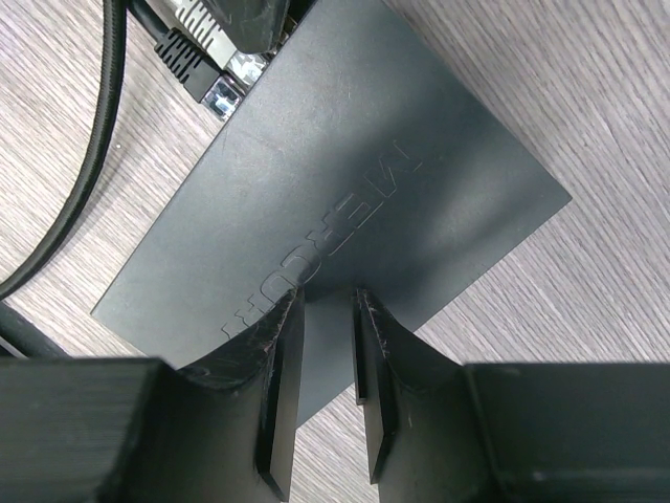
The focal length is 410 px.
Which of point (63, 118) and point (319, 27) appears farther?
point (63, 118)

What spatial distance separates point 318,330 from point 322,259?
0.099 ft

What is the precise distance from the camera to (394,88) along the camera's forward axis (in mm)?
122

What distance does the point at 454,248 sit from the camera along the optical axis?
0.140 m

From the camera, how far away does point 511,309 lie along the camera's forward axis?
17.5 cm

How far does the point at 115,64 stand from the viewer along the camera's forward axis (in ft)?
0.468

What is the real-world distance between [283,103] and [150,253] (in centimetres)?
7.5

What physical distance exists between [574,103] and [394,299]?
0.307 feet

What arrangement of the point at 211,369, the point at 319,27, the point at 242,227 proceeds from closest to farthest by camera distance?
the point at 211,369, the point at 319,27, the point at 242,227

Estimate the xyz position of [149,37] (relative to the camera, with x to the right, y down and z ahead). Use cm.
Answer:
(-6.8, -7.8, 14.8)

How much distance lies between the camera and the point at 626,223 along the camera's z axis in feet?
0.514

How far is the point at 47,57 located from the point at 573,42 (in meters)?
0.189

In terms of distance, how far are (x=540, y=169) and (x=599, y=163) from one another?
0.132ft

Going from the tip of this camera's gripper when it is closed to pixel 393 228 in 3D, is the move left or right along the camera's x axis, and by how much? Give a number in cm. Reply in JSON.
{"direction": "right", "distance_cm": 2.2}

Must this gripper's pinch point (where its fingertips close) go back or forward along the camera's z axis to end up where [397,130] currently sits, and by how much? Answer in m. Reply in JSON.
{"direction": "back", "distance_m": 0.023}

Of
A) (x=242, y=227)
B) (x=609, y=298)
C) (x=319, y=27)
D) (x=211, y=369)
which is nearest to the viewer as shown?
(x=211, y=369)

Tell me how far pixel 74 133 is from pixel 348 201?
11.7cm

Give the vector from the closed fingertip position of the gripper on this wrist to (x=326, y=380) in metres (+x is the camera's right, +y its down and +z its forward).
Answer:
(-0.002, 0.036, 0.020)

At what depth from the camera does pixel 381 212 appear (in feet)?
0.452

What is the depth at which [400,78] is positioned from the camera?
0.397 ft

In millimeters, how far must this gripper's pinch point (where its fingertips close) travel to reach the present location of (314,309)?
9

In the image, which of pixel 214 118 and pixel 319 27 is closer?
pixel 319 27

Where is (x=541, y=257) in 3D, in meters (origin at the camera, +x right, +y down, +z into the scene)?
(0.083, 0.003, 0.165)

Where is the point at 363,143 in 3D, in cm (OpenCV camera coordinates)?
(0.9, -3.4, 12.9)

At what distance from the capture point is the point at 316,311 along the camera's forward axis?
0.509ft

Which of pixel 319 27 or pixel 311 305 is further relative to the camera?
pixel 311 305

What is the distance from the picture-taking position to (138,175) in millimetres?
169
